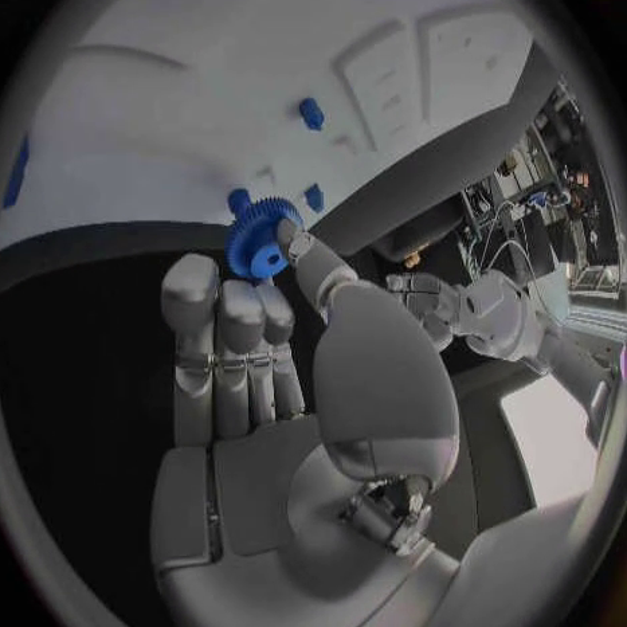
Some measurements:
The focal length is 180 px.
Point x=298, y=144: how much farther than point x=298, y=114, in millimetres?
27 mm

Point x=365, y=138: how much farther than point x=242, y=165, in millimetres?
24 mm

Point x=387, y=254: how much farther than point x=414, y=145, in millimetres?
1042 mm

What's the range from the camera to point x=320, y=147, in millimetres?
141 mm

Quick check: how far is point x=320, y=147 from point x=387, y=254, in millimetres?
1214 mm

